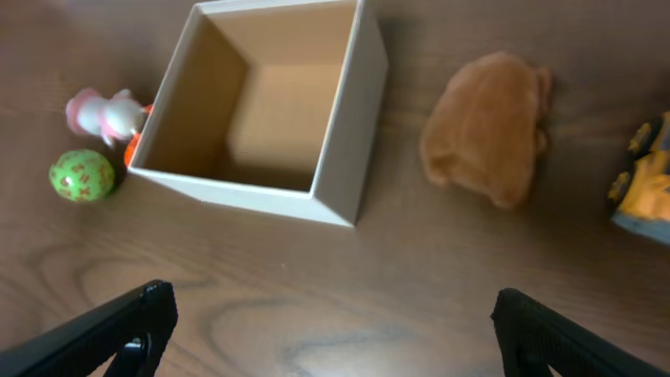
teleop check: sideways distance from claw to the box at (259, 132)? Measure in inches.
left by 3.4 in
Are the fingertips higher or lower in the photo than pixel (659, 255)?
lower
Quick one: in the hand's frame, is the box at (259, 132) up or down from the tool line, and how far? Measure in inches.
down by 1.4 in
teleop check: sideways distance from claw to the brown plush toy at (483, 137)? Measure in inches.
right by 4.0 in
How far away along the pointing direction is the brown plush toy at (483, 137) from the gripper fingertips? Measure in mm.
153 mm
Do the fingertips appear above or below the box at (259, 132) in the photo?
below
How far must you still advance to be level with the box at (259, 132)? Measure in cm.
31.2 cm
